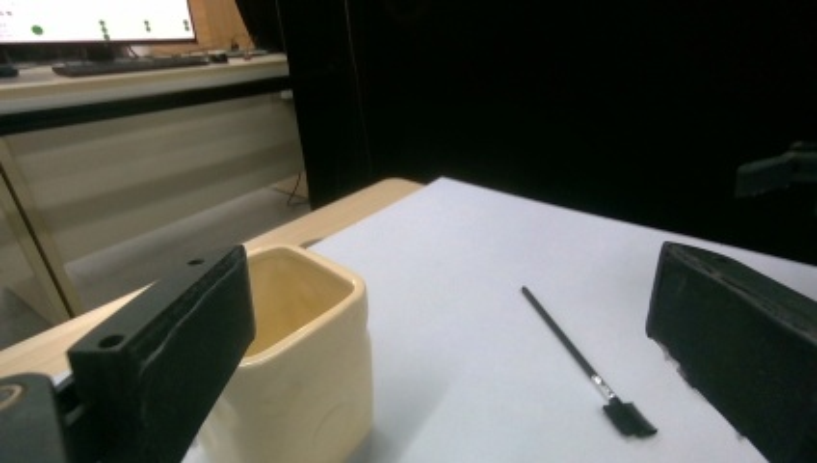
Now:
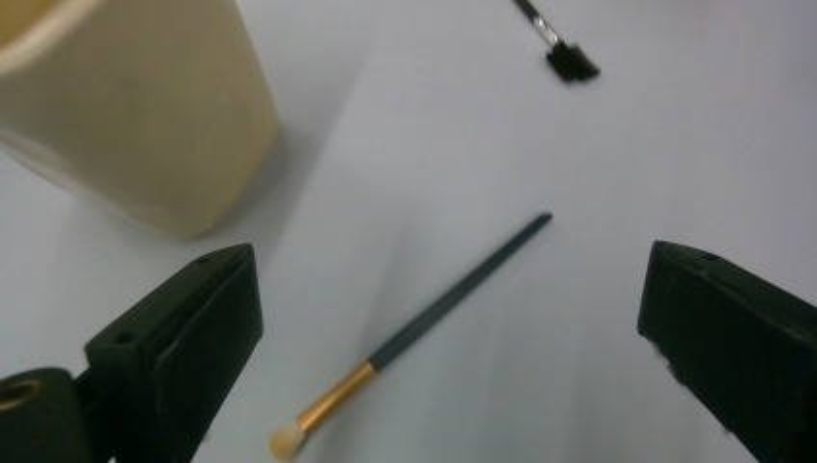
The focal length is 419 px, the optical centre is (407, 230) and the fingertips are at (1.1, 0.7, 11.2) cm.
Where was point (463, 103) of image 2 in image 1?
[526, 438]
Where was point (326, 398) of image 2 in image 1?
out of view
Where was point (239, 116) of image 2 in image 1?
[347, 413]
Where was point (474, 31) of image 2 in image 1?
[540, 378]
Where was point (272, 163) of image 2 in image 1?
[358, 456]
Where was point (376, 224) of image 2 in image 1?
out of view
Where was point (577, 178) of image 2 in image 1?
out of view
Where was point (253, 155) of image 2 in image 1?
[346, 447]
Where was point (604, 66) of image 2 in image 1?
[660, 426]
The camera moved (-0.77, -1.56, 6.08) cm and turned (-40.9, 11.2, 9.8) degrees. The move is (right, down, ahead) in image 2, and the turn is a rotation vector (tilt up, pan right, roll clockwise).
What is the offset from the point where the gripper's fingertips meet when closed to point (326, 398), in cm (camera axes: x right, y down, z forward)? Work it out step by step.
Match in image 1: out of view, so can't triangulate
Depth by eye ≈ 16.8 cm
Right of the camera = (x − centre x) × depth ÷ focal length = (326 − 407) × 16.8 ÷ 419 = -3.2 cm
Down from the camera = (y − centre y) × depth ÷ focal length = (398 − 230) × 16.8 ÷ 419 = 6.7 cm
From the fingertips = (right, down, depth) − fingertips = (-3.2, 6.7, 16.8) − (1.1, 0.7, 11.2) = (-4.3, 6.0, 5.6) cm
Between the fingers? no
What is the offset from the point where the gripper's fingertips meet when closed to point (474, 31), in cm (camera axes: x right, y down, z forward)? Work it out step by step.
Match in image 1: (540, 378)
Lens distortion: small
Corrected for the turn = (540, 378) rotated by (40.9, -11.2, -9.8) degrees = (450, 48)
Shift in x = 450 − 474 = -24 px
Pixels from centre = 450 − 407 = 43 px
Depth = (focal length × move right − pixels from centre × move ahead) ÷ shift = (419 × (-0.77) − 43 × 6.08) ÷ (-24) = (-322.63 − 261.44) ÷ (-24) = -584.07 ÷ (-24) = 24.3 cm
Right of the camera = (x − centre x) × depth ÷ focal length = (474 − 407) × 24.3 ÷ 419 = 3.9 cm
Down from the camera = (y − centre y) × depth ÷ focal length = (31 − 230) × 24.3 ÷ 419 = -11.5 cm
From the fingertips = (right, down, depth) − fingertips = (3.9, -11.5, 24.3) − (1.1, 0.7, 11.2) = (2.8, -12.2, 13.1) cm
Between the fingers? no
